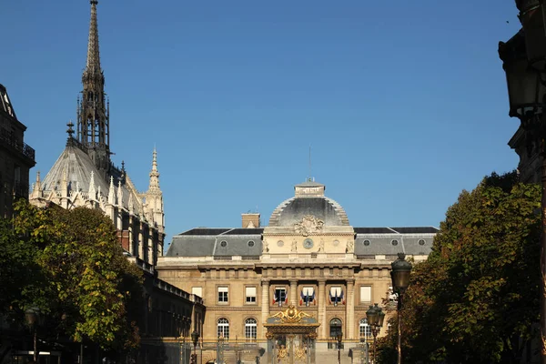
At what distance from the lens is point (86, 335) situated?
201 feet

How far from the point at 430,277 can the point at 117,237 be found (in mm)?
24111

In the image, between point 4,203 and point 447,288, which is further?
point 4,203

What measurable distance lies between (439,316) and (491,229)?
21.2 ft

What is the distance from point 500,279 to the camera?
4309 cm

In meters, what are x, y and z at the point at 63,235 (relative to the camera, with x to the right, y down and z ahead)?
(-12.60, 3.20, 59.62)

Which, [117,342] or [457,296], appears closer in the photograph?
[457,296]

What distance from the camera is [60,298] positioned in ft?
182

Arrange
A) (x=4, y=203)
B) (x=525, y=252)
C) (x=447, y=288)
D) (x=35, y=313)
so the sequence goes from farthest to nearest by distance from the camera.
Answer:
(x=4, y=203)
(x=447, y=288)
(x=525, y=252)
(x=35, y=313)

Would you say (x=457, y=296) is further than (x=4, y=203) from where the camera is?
No

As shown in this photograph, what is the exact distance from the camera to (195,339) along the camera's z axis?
6462cm

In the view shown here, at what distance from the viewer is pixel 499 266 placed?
4378cm

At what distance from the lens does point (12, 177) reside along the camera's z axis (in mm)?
63156

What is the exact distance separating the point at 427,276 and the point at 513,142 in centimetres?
1244

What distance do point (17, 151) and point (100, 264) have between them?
10152 millimetres

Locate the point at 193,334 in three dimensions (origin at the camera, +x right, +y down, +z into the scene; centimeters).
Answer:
(-511, 979, 6372)

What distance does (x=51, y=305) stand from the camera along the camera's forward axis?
174 feet

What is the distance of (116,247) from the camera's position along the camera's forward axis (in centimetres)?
7650

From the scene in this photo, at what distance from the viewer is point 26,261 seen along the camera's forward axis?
158 feet

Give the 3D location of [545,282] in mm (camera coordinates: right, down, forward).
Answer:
(3383, 1248, 12320)

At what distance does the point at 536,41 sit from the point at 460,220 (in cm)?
5180

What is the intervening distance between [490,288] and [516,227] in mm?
5258

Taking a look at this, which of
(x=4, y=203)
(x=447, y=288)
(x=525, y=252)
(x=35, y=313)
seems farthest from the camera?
(x=4, y=203)
